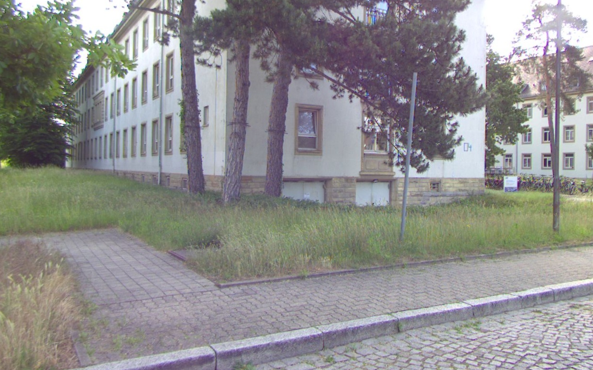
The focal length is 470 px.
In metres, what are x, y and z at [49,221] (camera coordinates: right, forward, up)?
(-5.28, 9.96, -0.75)

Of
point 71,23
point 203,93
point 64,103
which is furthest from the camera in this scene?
point 64,103

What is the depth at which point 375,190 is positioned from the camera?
2469 centimetres

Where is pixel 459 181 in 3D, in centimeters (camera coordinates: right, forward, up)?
(942, 2752, 24)

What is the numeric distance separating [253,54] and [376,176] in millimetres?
15406

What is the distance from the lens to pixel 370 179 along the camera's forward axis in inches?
963

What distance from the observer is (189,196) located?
13805mm

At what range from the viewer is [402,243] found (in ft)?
25.1

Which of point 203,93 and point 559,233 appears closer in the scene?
point 559,233

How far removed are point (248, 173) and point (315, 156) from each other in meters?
3.56

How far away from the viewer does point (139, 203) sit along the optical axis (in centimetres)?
1314

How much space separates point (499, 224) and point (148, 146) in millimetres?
24990

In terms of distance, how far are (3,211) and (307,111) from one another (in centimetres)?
1623

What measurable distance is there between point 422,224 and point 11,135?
4401 cm

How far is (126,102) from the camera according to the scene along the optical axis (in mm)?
35783

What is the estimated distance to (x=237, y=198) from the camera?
13101 millimetres

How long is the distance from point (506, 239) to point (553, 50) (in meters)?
4.02

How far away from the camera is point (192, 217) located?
1003cm

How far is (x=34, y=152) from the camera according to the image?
44.6 meters

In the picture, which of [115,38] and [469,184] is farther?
[469,184]

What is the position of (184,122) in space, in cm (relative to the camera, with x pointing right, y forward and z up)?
(-381, 1575, 203)

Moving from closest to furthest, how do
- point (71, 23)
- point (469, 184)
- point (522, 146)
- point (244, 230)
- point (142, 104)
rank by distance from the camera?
1. point (71, 23)
2. point (244, 230)
3. point (469, 184)
4. point (142, 104)
5. point (522, 146)

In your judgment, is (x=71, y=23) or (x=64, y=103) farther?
(x=64, y=103)
